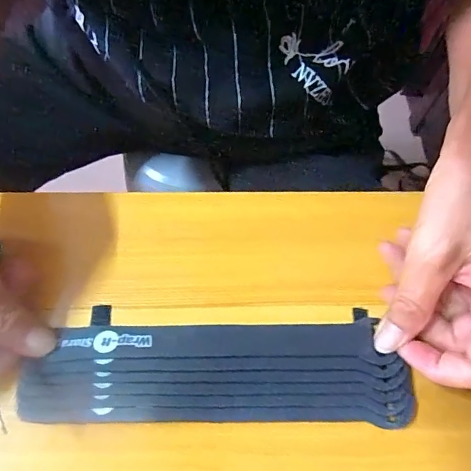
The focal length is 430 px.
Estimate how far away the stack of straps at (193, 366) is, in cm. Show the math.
Edge pixels: (22, 368), (411, 373)
True size ≈ 20.7 cm
Size in pixels = √((411 − 22)² + (373 − 368)²) = 389 px
Depth = focal length × true size ÷ size in pixels = 430 × 20.7 ÷ 389 = 22.9 cm
